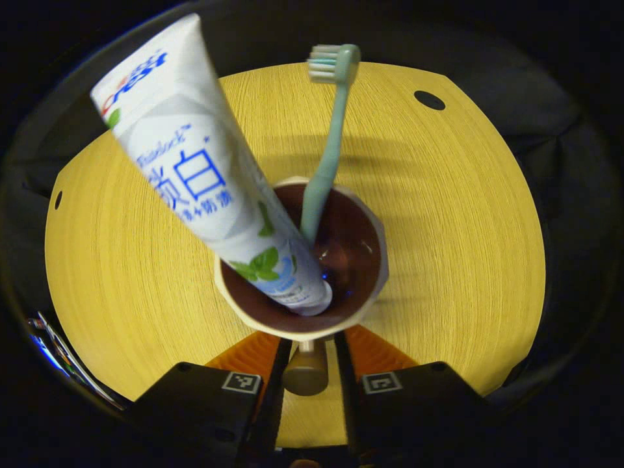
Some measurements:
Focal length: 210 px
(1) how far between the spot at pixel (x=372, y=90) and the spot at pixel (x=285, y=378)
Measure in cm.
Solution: about 41.6cm
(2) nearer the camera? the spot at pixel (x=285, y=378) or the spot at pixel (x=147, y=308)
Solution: the spot at pixel (x=285, y=378)
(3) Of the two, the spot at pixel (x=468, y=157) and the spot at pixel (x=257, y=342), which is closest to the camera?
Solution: the spot at pixel (x=257, y=342)
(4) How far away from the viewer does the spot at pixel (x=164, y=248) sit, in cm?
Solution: about 23.4cm
